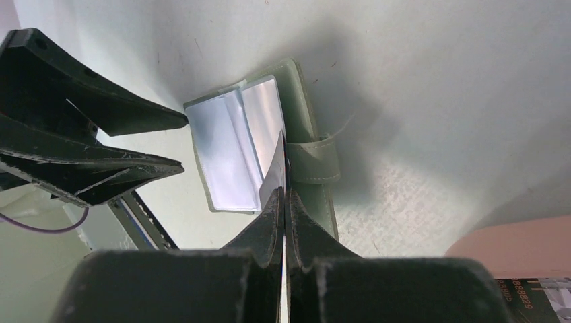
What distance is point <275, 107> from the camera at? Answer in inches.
7.0 in
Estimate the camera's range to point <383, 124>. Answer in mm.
150 mm
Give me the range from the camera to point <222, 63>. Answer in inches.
8.4 in
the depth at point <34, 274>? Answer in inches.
49.9 in
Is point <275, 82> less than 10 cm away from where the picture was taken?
no
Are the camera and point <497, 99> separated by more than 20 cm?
no
